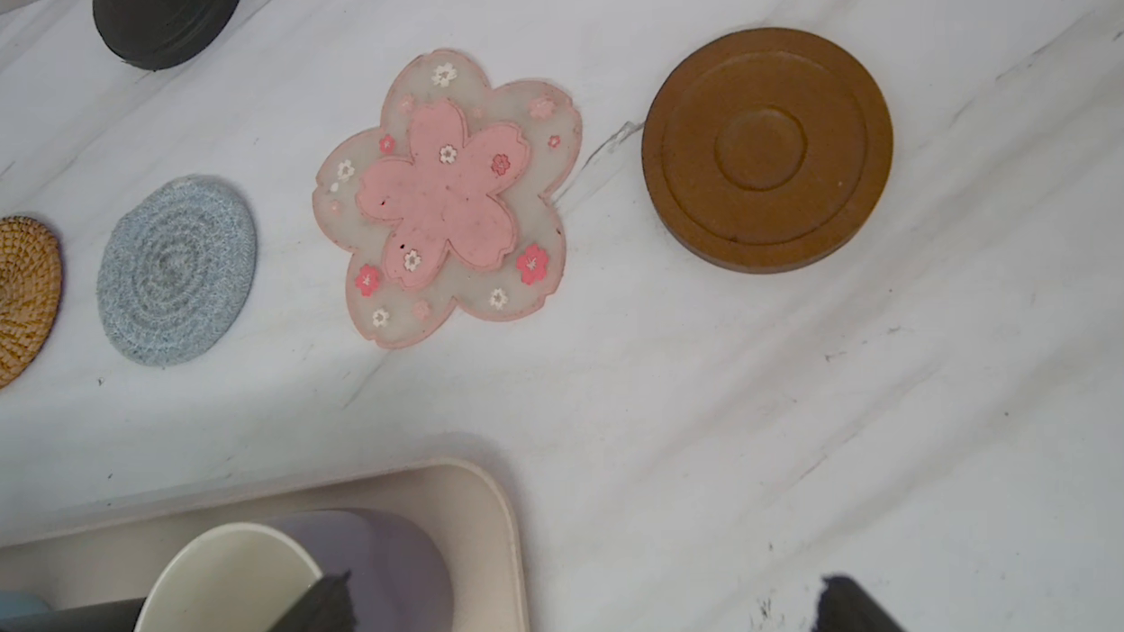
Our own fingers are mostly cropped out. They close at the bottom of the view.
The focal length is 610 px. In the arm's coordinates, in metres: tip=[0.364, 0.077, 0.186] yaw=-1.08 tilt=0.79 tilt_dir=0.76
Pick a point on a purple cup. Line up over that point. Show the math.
Purple cup: at (394, 583)
Where the gripper would land: (680, 519)
Error right in the picture ≈ -0.103 m
Error up in the picture ≈ -0.019 m
Picture right, in the arm's axes = (cos(yaw), sin(yaw)) = (cos(-1.08), sin(-1.08)) = (0.471, -0.882)
Picture up, in the arm's axes = (-sin(yaw), cos(yaw)) = (0.882, 0.471)
Move = error right × picture right + error up × picture up = -0.103 × (0.471, -0.882) + (-0.019) × (0.882, 0.471) = (-0.065, 0.082) m
New position = tip + move = (0.364, 0.077) + (-0.065, 0.082) = (0.299, 0.159) m
Length of the move = √((-0.065)² + 0.082²) = 0.105 m
Already lined up (within 0.02 m)? 0.105 ≥ 0.02, so no
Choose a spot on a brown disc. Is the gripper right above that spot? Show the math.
Brown disc: at (766, 149)
Where the gripper would land: (680, 519)
Error right in the picture ≈ 0.047 m
Error up in the picture ≈ 0.149 m
Picture right, in the arm's axes = (cos(yaw), sin(yaw)) = (cos(-1.08), sin(-1.08)) = (0.471, -0.882)
Picture up, in the arm's axes = (-sin(yaw), cos(yaw)) = (0.882, 0.471)
Move = error right × picture right + error up × picture up = 0.047 × (0.471, -0.882) + 0.149 × (0.882, 0.471) = (0.154, 0.029) m
New position = tip + move = (0.364, 0.077) + (0.154, 0.029) = (0.518, 0.106) m
Length of the move = √(0.154² + 0.029²) = 0.157 m
Lined up (within 0.02 m)? 0.157 ≥ 0.02, so no
